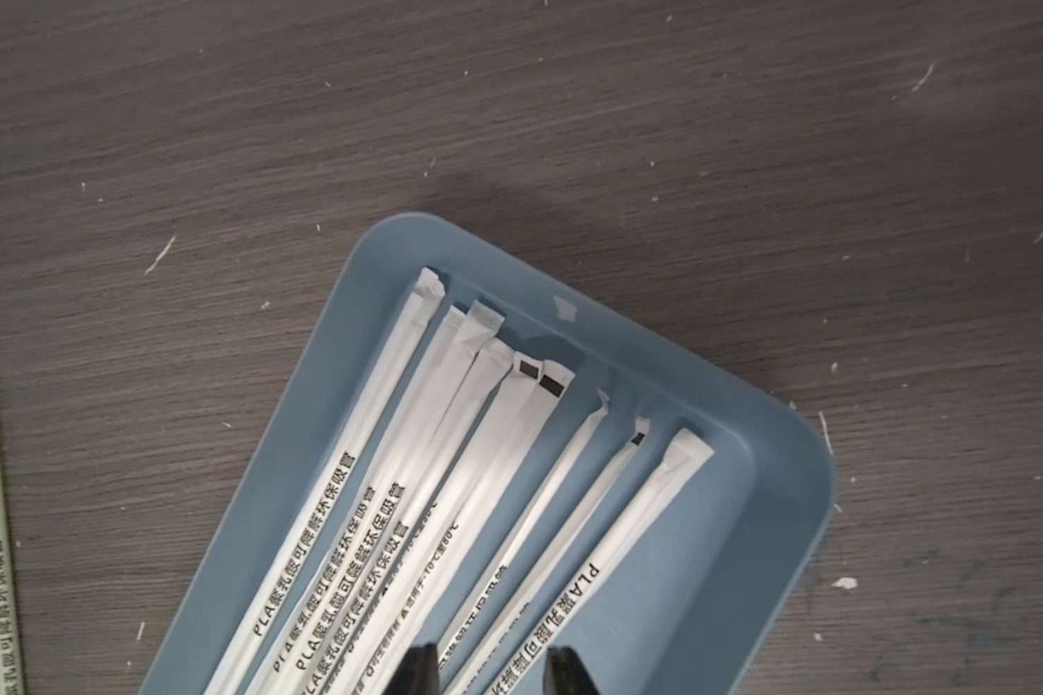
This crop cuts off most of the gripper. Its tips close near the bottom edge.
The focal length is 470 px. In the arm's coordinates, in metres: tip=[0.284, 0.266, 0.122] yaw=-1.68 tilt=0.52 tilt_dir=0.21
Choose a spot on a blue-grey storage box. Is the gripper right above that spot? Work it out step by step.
Blue-grey storage box: at (666, 635)
Going straight down, the gripper lands at: (552, 538)
Error right in the picture ≈ 0.046 m
Error up in the picture ≈ -0.036 m
Picture right, in the arm's axes = (cos(yaw), sin(yaw)) = (cos(-1.68), sin(-1.68)) = (-0.109, -0.994)
Picture up, in the arm's axes = (-sin(yaw), cos(yaw)) = (0.994, -0.109)
Move = error right × picture right + error up × picture up = 0.046 × (-0.109, -0.994) + (-0.036) × (0.994, -0.109) = (-0.041, -0.042) m
Target = tip + move = (0.284, 0.266) + (-0.041, -0.042) = (0.243, 0.224) m
Distance to move = √((-0.041)² + (-0.042)²) = 0.059 m
Lined up (within 0.02 m)? 0.059 ≥ 0.02, so no
